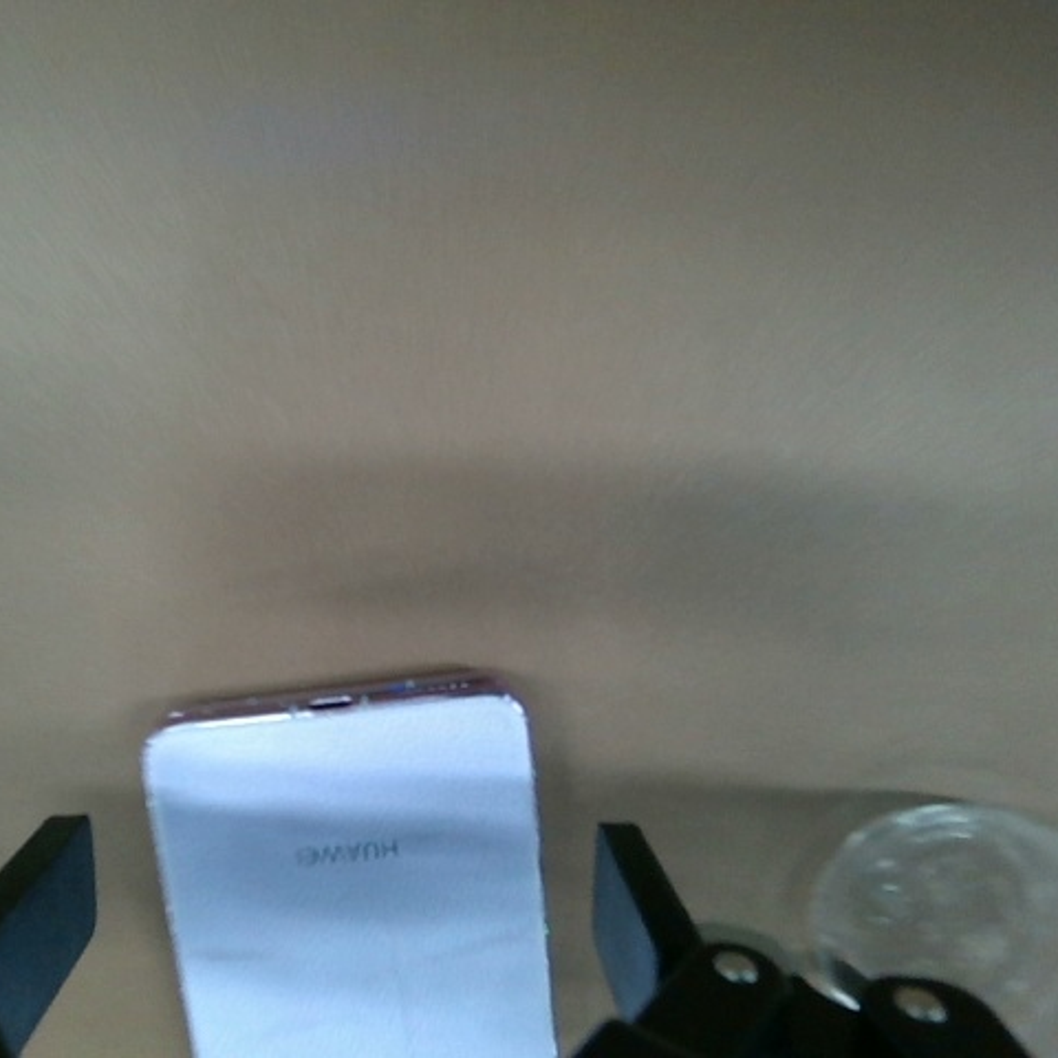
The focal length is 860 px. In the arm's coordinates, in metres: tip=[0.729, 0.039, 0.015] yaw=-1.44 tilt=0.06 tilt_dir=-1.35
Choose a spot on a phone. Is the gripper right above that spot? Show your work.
Phone: at (347, 832)
Where the gripper would land: (352, 823)
Error right in the picture ≈ 0.000 m
Error up in the picture ≈ -0.002 m
Picture right, in the arm's axes = (cos(yaw), sin(yaw)) = (cos(-1.44), sin(-1.44)) = (0.130, -0.991)
Picture up, in the arm's axes = (-sin(yaw), cos(yaw)) = (0.991, 0.130)
Move = error right × picture right + error up × picture up = 0.000 × (0.130, -0.991) + (-0.002) × (0.991, 0.130) = (-0.002, 0.000) m
New position = tip + move = (0.729, 0.039) + (-0.002, 0.000) = (0.727, 0.039) m
Distance to move = √((-0.002)² + 0.000²) = 0.002 m
Lined up (within 0.02 m)? 0.002 < 0.02, so yes
